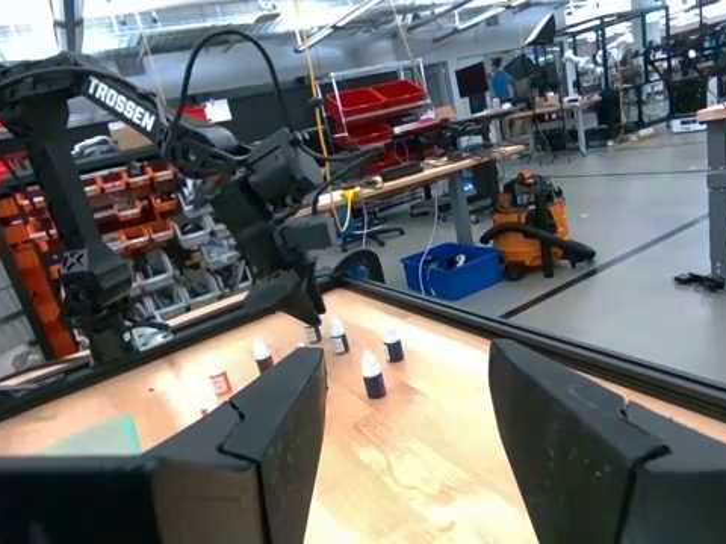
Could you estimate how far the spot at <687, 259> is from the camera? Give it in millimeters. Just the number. 2680
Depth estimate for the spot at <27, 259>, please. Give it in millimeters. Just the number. 2571
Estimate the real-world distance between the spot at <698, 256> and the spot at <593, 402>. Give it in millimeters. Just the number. 3170
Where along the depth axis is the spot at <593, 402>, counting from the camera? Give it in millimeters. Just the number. 73
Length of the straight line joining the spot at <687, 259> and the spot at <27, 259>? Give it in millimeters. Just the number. 3581
